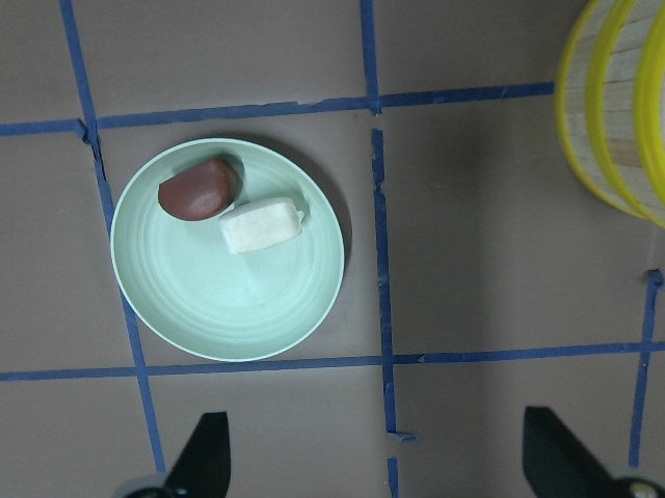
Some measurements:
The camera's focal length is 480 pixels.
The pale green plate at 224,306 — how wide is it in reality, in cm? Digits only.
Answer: 19.9
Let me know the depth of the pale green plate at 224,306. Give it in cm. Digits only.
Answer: 44.5
